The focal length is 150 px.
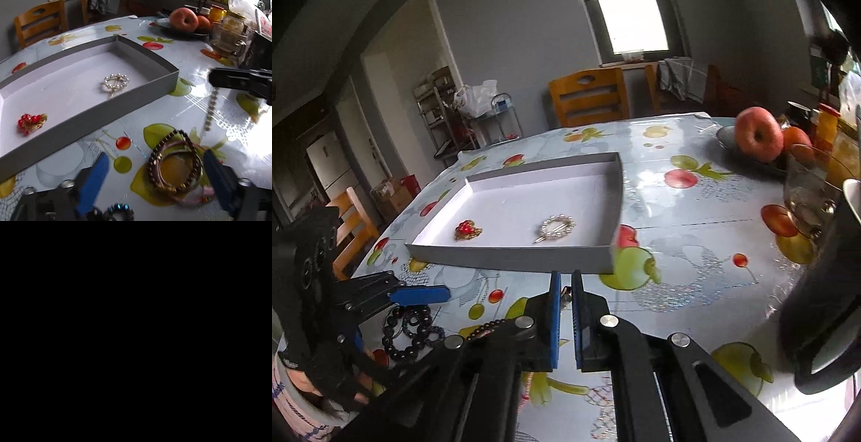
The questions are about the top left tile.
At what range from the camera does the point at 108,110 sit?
17.0 centimetres

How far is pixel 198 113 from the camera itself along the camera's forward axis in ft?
0.643

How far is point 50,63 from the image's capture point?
0.258 meters

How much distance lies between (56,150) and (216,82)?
0.633ft

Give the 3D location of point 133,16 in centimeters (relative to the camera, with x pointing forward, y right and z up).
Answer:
(58.3, -2.7, 42.3)

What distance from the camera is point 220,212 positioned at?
10.4 cm

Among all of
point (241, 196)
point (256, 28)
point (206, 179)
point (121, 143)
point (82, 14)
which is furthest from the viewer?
point (82, 14)

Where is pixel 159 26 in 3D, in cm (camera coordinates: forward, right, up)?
(49.7, 7.9, 31.8)

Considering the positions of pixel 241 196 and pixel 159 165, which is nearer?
pixel 241 196

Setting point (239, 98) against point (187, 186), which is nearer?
point (187, 186)

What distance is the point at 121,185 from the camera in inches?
5.16

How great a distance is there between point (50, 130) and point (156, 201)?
122 millimetres

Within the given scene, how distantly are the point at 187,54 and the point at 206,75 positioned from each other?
98mm

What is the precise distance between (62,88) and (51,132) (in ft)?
0.396

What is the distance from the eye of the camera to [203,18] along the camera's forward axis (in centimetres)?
40.1

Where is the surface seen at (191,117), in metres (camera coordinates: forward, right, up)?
(0.191, 0.074, -0.009)

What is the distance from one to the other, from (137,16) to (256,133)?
1.274 meters

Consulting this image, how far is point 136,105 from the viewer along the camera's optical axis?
0.196m

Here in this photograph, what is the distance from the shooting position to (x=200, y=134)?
0.171 metres

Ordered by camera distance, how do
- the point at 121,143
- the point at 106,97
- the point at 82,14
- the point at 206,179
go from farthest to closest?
the point at 82,14 → the point at 106,97 → the point at 121,143 → the point at 206,179

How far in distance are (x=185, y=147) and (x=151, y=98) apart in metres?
0.082

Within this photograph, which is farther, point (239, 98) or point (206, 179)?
point (239, 98)

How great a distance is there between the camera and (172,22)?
0.396m
